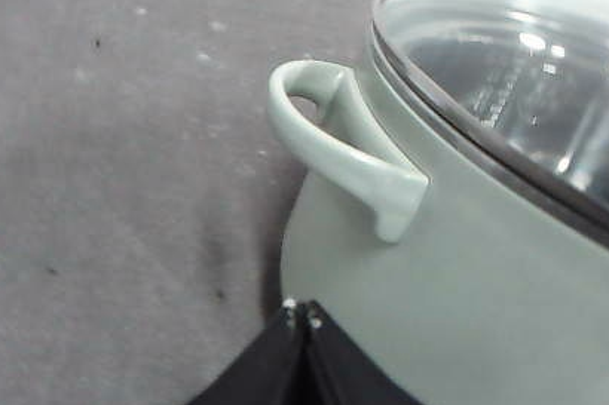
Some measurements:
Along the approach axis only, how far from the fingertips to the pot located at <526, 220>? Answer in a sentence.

For the fingertips to be even with the pot located at <526, 220>, the arm must advance 4.4 centimetres.

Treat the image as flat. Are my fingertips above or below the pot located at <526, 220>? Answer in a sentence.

In the image, the fingertips are below the pot located at <526, 220>.

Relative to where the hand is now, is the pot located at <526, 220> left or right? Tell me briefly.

The pot located at <526, 220> lies to the gripper's right.

